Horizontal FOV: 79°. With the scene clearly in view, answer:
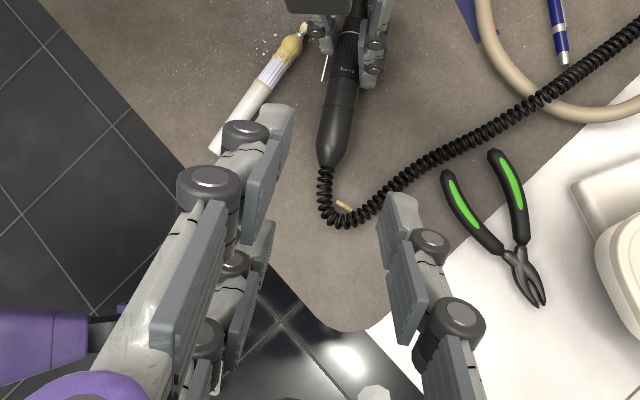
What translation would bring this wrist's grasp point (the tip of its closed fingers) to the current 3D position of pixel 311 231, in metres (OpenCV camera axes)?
(-0.011, 0.016, 0.167)

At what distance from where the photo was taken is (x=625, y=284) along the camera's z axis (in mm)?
233

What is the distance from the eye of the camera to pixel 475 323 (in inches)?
4.16

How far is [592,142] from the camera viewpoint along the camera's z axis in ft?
0.99

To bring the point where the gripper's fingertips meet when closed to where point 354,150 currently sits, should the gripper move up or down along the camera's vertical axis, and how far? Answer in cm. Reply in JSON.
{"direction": "up", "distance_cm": 5.1}

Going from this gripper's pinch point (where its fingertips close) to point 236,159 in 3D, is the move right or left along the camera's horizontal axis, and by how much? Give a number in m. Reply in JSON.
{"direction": "left", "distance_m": 0.027}

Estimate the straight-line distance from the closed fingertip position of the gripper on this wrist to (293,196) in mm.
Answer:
175

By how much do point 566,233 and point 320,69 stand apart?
0.24 meters

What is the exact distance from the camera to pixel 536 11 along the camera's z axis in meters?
0.32

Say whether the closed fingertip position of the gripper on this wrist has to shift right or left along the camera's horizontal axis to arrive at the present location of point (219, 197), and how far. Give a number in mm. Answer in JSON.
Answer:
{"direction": "left", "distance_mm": 27}

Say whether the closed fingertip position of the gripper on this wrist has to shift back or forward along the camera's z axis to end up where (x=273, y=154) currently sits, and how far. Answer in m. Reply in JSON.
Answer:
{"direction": "back", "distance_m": 0.043}

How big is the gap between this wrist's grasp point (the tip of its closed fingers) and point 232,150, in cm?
5.3

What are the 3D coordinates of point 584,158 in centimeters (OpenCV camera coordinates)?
(20.5, -3.2, 30.0)

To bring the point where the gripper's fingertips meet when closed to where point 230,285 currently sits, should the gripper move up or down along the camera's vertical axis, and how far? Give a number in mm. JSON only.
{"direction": "down", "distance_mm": 21}

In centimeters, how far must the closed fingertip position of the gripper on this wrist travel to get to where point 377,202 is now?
16.5

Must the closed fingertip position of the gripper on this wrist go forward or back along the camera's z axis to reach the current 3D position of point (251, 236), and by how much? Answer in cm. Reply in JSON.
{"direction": "back", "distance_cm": 5.1}

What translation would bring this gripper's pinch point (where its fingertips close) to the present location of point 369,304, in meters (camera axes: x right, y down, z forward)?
(0.035, 0.073, 0.153)

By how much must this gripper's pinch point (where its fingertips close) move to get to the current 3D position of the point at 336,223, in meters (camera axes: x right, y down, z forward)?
(0.009, 0.009, 0.151)

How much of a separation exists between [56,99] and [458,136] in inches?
54.81

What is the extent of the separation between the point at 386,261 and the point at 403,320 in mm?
35
